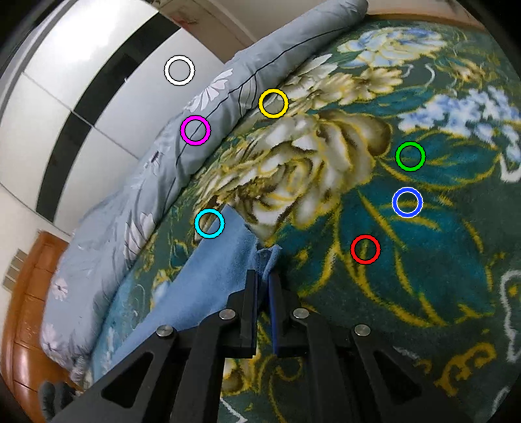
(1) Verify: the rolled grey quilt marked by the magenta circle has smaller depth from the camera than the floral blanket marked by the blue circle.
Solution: No.
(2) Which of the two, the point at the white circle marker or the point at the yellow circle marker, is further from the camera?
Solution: point at the white circle marker
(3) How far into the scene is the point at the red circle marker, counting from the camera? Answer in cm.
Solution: 9.4
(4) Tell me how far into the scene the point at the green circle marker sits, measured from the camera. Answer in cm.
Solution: 9.6
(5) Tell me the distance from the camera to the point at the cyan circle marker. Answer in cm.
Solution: 20.9
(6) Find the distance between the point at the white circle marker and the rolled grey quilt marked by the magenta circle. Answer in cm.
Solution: 142.4
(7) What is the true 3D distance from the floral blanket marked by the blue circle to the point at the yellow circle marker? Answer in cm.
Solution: 24.4
